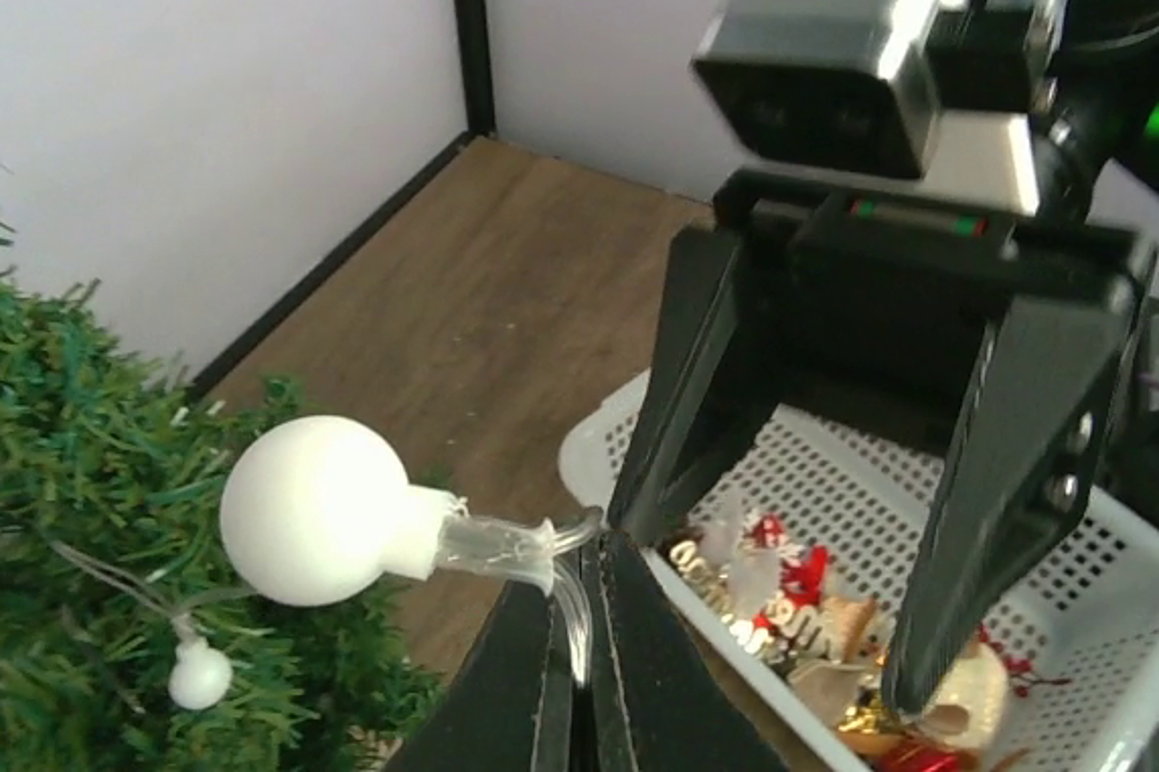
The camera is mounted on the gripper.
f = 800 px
I'm about to grab the white bulb at (203, 671). How wide is it?
Answer:
0.6 inches
Can you see whether the white bulb at (203, 671) or the basket at (1113, 610) is farther from the camera?
(A) the white bulb
(B) the basket
Answer:
B
I'd like to know the distance between the white bulb at (203, 671) and the tree at (82, 442).
(A) 12.9 inches
(B) 2.8 inches
(C) 6.0 inches
Answer:
B
